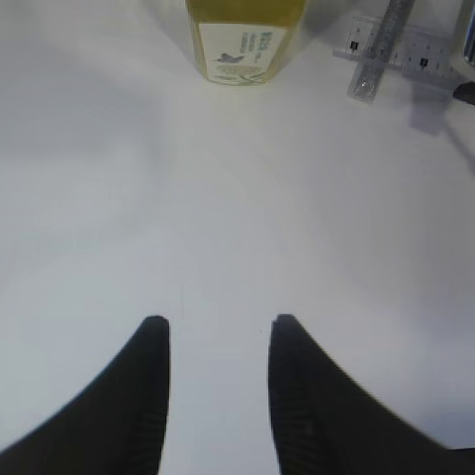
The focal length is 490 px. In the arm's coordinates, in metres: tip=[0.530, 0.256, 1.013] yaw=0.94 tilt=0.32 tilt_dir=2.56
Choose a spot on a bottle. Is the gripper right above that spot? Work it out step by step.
Bottle: pixel (244, 41)
Spot straight below the gripper: (219, 248)
Offset right in the picture ≈ 0.013 m
Offset up in the picture ≈ 0.121 m
Picture right, in the arm's axes = (cos(yaw), sin(yaw)) = (cos(0.94), sin(0.94)) = (0.590, 0.808)
Picture up, in the arm's axes = (-sin(yaw), cos(yaw)) = (-0.808, 0.590)
Move = offset right · picture right + offset up · picture up = 0.013 · (0.590, 0.808) + 0.121 · (-0.808, 0.590) = (-0.090, 0.082) m
Target = tip + move = (0.530, 0.256) + (-0.090, 0.082) = (0.440, 0.338) m
Length of the move = √((-0.090)² + 0.082²) = 0.122 m
Lined up (within 0.02 m)? 0.122 ≥ 0.02, so no
